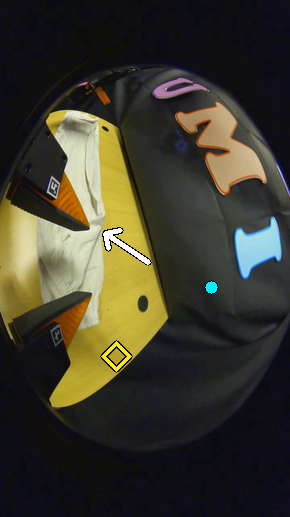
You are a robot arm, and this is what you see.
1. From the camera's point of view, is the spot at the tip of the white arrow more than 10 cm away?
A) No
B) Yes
B
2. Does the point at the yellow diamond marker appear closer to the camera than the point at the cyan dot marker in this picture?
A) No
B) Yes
B
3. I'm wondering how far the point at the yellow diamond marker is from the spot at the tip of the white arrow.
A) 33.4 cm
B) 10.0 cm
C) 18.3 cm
A
